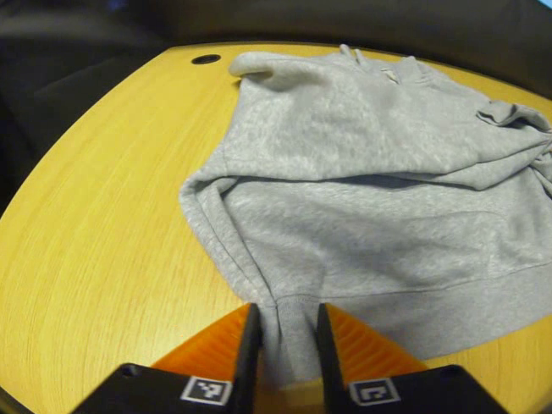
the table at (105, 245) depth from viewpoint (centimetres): 17.1
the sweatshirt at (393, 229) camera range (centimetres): 16.3
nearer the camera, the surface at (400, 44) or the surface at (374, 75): surface at (374, 75)
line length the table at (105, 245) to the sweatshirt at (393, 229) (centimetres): 20.3
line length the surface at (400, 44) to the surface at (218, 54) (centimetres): 36.4
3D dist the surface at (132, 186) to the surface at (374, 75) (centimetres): 33.8
